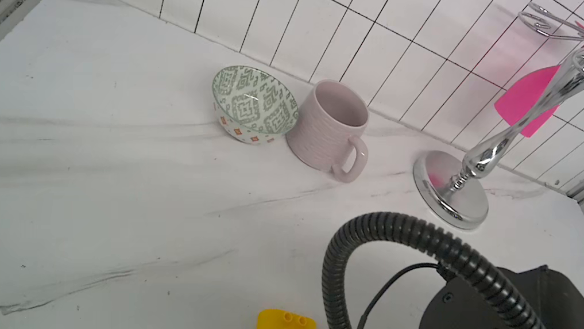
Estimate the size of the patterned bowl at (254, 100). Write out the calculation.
Actual size ≈ 11.4 cm
Edge pixels: (212, 84), (291, 128)
Apparent size = √((291 - 212)² + (128 - 84)²) = 90 px
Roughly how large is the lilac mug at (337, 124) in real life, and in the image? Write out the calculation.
Actual size ≈ 11.5 cm
Edge pixels: (316, 168), (354, 92)
Apparent size = √((354 - 316)² + (168 - 92)²) = 85 px
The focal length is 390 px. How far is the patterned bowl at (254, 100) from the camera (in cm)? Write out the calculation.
Depth = focal length × actual size / apparent size = 390 × 11.4 / 90 = 49.4 cm
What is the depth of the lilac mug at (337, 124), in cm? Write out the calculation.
Depth = focal length × actual size / apparent size = 390 × 11.5 / 85 = 52.8 cm
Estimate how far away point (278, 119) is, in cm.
51.9
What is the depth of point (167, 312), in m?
0.347
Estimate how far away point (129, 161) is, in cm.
41.8
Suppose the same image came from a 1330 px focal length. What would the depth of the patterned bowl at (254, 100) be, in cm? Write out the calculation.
Depth = focal length × actual size / apparent size = 1330 × 11.4 / 90 = 168.5 cm
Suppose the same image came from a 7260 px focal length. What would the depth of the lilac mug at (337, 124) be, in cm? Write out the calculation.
Depth = focal length × actual size / apparent size = 7260 × 11.5 / 85 = 982.2 cm
